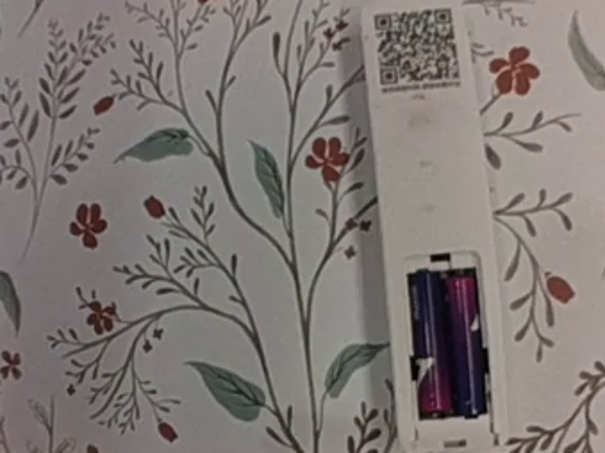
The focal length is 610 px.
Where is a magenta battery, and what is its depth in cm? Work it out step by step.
Position in the image: (425, 284)
Edges: (425, 271), (434, 415)
Span in the image = sqrt((434 - 425)**2 + (415 - 271)**2) = 144 px
Actual span ~ 4.4 cm
Distance = focal length * actual span / span in the image = 610 * 4.4 / 144 = 18.6 cm
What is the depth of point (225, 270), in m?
0.21
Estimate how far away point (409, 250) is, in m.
0.18
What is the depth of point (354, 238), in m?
0.21
